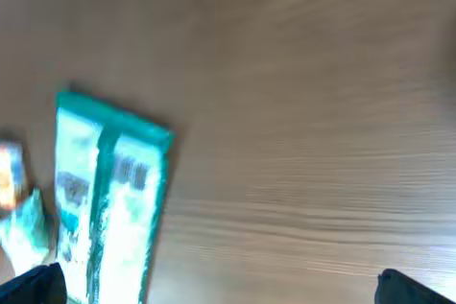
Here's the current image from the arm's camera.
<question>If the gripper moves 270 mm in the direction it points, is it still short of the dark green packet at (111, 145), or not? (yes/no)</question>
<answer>No</answer>
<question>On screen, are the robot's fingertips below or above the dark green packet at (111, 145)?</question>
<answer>Below</answer>
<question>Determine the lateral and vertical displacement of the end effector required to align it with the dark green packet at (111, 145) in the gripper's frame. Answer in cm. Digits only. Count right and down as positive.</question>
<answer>[-10, 3]</answer>
